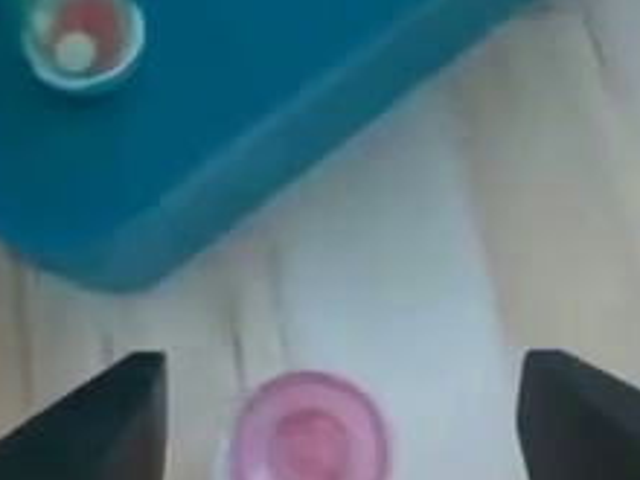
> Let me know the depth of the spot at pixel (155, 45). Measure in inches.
approximately 8.3 inches
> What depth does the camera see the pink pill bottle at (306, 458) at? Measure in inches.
approximately 5.0 inches
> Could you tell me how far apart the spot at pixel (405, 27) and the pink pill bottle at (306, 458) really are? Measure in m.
approximately 0.069 metres
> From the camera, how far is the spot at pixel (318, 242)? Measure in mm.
approximately 201 millimetres
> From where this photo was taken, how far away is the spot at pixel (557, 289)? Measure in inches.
approximately 8.0 inches
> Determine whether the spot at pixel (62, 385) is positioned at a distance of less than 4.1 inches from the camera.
no
